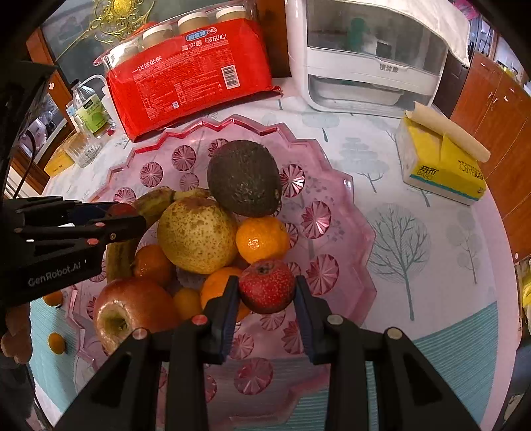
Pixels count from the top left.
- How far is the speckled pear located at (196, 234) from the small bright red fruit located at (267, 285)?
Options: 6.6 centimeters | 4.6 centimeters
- 6.6 centimeters
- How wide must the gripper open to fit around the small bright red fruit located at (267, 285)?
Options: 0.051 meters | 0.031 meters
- 0.031 meters
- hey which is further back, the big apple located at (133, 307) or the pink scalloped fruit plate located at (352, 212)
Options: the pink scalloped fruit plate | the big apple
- the pink scalloped fruit plate
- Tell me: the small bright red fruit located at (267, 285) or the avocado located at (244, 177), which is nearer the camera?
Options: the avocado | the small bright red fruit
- the small bright red fruit
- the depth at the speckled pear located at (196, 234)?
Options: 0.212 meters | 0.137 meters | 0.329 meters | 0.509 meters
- 0.137 meters
